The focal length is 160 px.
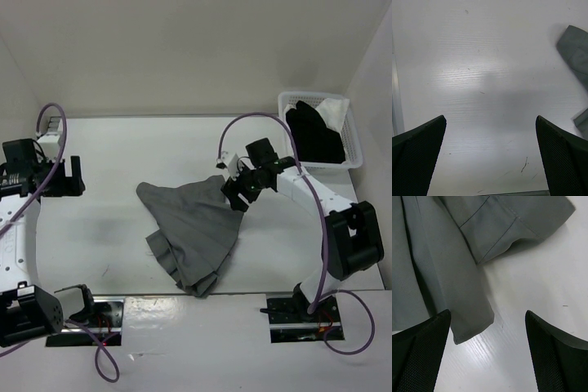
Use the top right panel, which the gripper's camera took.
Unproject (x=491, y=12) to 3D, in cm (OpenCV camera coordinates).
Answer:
(0.3, -17.6, 33.1)

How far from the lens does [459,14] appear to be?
332 mm

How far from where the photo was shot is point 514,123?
35.8 cm

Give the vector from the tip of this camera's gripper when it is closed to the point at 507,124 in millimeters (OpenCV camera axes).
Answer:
(40, 41, 208)

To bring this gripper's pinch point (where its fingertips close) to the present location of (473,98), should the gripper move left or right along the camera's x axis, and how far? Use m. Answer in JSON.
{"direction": "left", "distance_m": 0.035}

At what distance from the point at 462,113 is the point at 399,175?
275mm

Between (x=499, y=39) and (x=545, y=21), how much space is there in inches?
4.16

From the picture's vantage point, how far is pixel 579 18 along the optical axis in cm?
33.3

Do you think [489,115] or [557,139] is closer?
[557,139]

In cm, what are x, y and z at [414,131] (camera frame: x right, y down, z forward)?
(-4.8, 2.1, 10.4)

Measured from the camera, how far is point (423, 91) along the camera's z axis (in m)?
0.349

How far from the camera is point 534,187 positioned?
0.375 meters

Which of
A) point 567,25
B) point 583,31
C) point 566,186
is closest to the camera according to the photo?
point 566,186

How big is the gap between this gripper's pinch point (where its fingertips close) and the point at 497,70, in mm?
211

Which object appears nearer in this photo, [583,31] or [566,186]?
[566,186]

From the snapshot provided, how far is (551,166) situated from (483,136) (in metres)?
0.267

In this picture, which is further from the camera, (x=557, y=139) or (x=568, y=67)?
(x=568, y=67)

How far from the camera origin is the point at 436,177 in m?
0.372

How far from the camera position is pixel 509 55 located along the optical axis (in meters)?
0.341

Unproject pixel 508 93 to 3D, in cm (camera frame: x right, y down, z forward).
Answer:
(4.1, -1.0, 35.0)

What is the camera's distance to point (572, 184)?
0.074 m

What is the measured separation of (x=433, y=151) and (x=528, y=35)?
0.992 feet

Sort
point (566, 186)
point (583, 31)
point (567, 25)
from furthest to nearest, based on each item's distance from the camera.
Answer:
1. point (567, 25)
2. point (583, 31)
3. point (566, 186)

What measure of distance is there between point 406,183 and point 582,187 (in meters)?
0.087

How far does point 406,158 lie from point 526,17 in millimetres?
340

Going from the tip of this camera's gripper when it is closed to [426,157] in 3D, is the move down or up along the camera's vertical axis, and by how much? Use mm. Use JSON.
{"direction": "down", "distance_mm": 22}

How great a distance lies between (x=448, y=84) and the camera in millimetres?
348
